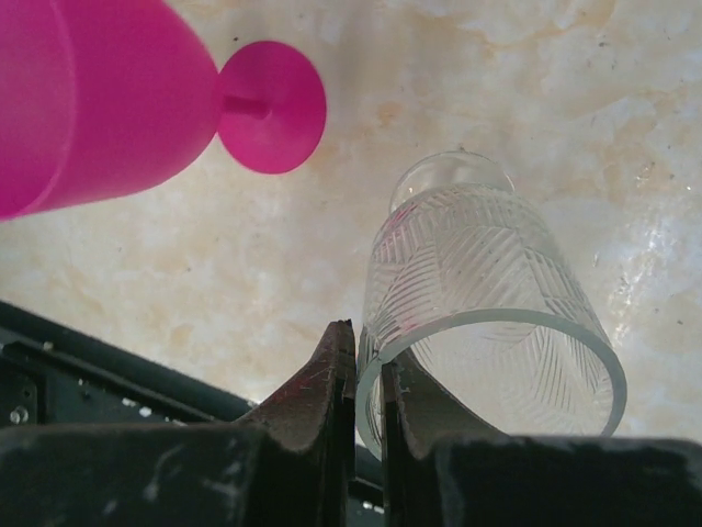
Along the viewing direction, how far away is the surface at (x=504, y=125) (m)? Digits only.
0.241
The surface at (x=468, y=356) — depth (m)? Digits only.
0.150
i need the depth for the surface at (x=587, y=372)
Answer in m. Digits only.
0.124
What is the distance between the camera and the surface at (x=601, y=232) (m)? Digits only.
0.235
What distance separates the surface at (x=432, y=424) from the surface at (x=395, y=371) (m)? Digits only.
0.027
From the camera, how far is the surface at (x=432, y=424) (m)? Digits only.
0.074
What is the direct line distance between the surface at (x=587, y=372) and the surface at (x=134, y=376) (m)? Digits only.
0.355
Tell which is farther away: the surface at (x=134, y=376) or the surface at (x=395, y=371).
surface at (x=134, y=376)
